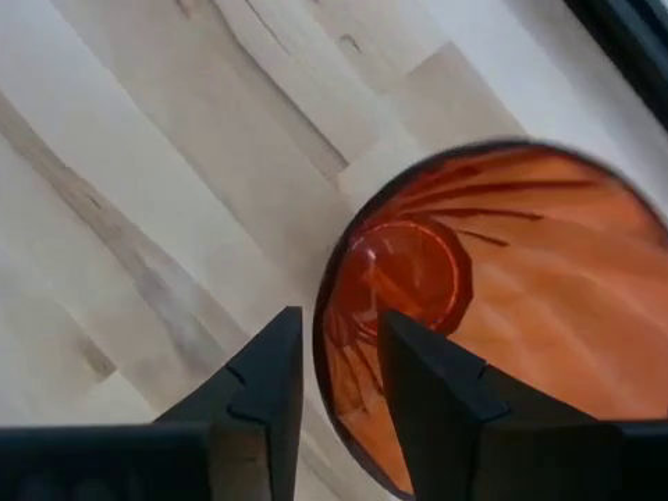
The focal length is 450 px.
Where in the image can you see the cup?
(547, 306)

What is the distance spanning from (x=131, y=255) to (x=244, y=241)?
0.054 m

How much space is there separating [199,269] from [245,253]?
0.075ft

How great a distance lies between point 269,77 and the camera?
0.212 metres

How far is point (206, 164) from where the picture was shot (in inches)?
8.28

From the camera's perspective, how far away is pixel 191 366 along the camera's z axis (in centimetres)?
21.2

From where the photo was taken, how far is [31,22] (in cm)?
20.1

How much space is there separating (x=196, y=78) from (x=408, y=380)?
0.179 metres

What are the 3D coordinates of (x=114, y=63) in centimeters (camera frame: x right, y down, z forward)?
(-10.3, -8.8, 20.5)

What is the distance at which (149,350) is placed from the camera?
0.210m

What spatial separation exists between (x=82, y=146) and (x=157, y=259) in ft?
0.208

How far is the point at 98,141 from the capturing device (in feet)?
0.673

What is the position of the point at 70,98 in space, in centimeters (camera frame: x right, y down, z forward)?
(-12.4, -7.2, 20.3)

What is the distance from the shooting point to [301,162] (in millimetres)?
215

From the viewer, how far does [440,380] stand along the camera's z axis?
0.241 feet
